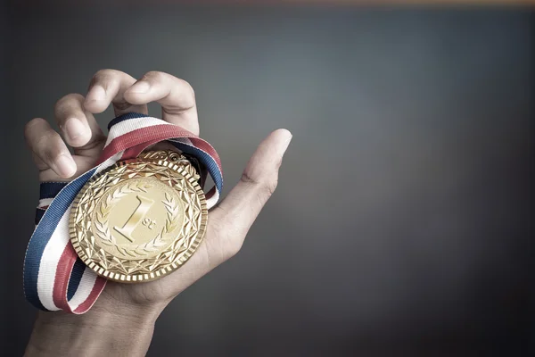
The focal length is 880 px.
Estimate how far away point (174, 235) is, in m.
0.44
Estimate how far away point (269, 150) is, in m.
0.49
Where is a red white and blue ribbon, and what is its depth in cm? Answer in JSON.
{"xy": [56, 205], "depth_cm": 43.8}
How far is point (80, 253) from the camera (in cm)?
43.5
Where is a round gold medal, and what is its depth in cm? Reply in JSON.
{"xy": [140, 217], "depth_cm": 43.9}
